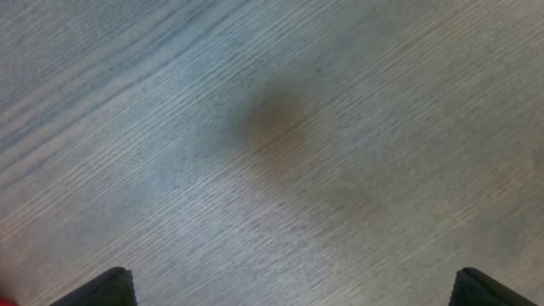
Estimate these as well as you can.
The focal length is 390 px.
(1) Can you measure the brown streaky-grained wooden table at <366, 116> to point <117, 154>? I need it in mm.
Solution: Roughly 148 millimetres in a straight line.
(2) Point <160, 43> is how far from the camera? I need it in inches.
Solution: 8.8 inches from the camera.
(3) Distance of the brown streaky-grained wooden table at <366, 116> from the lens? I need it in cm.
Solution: Maybe 22.5 centimetres.
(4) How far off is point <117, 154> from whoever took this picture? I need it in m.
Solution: Point <117, 154> sits about 0.233 metres away.
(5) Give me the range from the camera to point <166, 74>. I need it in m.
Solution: The depth is 0.227 metres.
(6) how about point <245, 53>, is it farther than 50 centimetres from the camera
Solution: No.
